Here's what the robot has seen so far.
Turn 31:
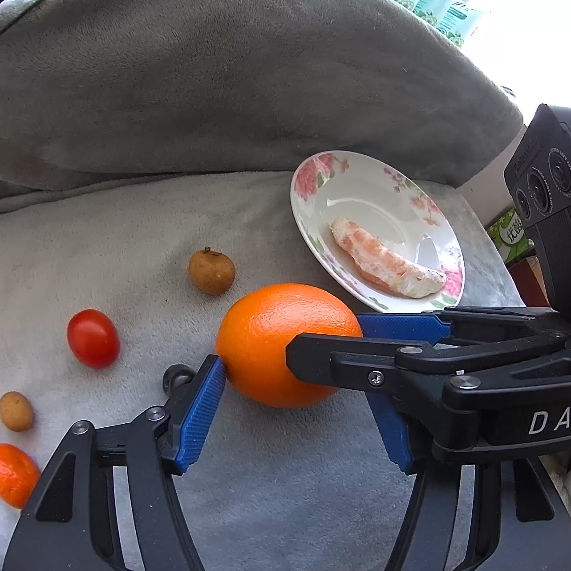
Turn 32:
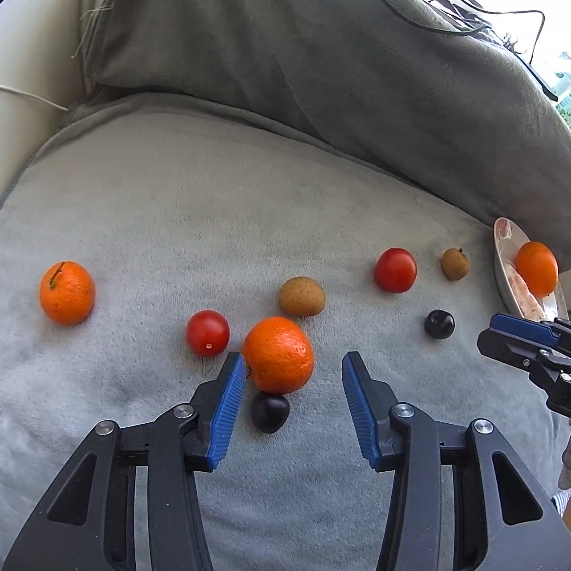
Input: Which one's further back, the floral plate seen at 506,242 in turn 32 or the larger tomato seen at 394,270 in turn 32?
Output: The floral plate.
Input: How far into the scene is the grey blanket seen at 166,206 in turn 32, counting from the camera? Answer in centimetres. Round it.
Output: 17 cm or so.
